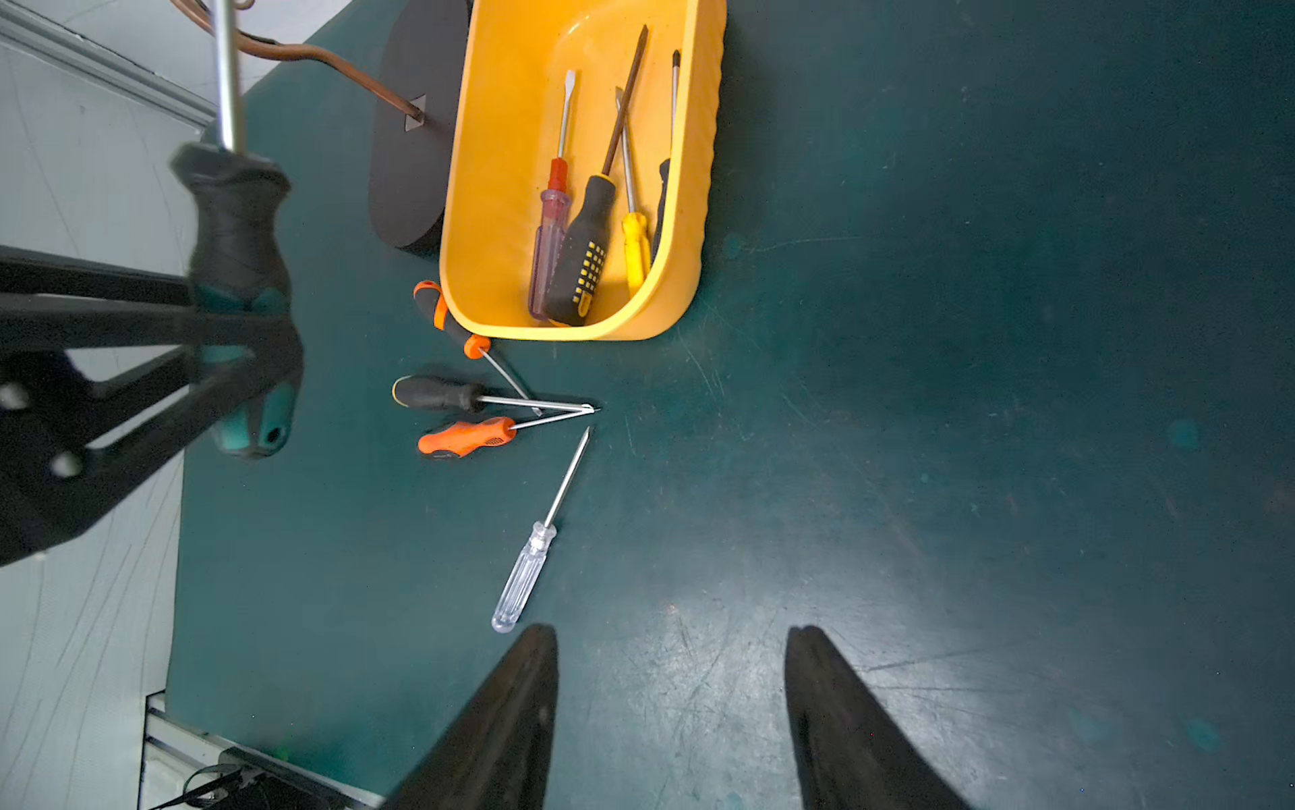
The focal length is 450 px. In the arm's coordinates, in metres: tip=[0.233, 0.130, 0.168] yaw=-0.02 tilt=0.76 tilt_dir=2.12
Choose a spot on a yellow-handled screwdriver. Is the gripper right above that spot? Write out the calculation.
Yellow-handled screwdriver: pixel (636, 223)
Going straight down, the gripper lands at: (795, 549)
Gap right in the picture ≈ -0.087 m
Gap up in the picture ≈ 0.181 m
Picture right, in the arm's axes = (cos(yaw), sin(yaw)) = (cos(-0.02), sin(-0.02)) = (1.000, -0.020)
Picture up, in the arm's axes = (-sin(yaw), cos(yaw)) = (0.020, 1.000)
Move = gap right × picture right + gap up × picture up = -0.087 × (1.000, -0.020) + 0.181 × (0.020, 1.000) = (-0.083, 0.183) m
Target = tip + move = (0.233, 0.130) + (-0.083, 0.183) = (0.150, 0.313) m
Length of the move = √((-0.083)² + 0.183²) = 0.201 m
Lined up (within 0.02 m)? 0.201 ≥ 0.02, so no
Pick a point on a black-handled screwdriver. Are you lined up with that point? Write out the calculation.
Black-handled screwdriver: pixel (577, 271)
Going straight down, the gripper lands at: (795, 549)
Gap right in the picture ≈ -0.125 m
Gap up in the picture ≈ 0.156 m
Picture right, in the arm's axes = (cos(yaw), sin(yaw)) = (cos(-0.02), sin(-0.02)) = (1.000, -0.020)
Picture up, in the arm's axes = (-sin(yaw), cos(yaw)) = (0.020, 1.000)
Move = gap right × picture right + gap up × picture up = -0.125 × (1.000, -0.020) + 0.156 × (0.020, 1.000) = (-0.122, 0.159) m
Target = tip + move = (0.233, 0.130) + (-0.122, 0.159) = (0.111, 0.289) m
Length of the move = √((-0.122)² + 0.159²) = 0.200 m
Lined up (within 0.02 m)? 0.200 ≥ 0.02, so no
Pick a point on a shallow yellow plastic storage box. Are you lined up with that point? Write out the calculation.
Shallow yellow plastic storage box: pixel (528, 40)
Going straight down, the gripper lands at: (795, 549)
Gap right in the picture ≈ -0.161 m
Gap up in the picture ≈ 0.316 m
Picture right, in the arm's axes = (cos(yaw), sin(yaw)) = (cos(-0.02), sin(-0.02)) = (1.000, -0.020)
Picture up, in the arm's axes = (-sin(yaw), cos(yaw)) = (0.020, 1.000)
Move = gap right × picture right + gap up × picture up = -0.161 × (1.000, -0.020) + 0.316 × (0.020, 1.000) = (-0.155, 0.319) m
Target = tip + move = (0.233, 0.130) + (-0.155, 0.319) = (0.078, 0.449) m
Length of the move = √((-0.155)² + 0.319²) = 0.355 m
Lined up (within 0.02 m)? 0.355 ≥ 0.02, so no
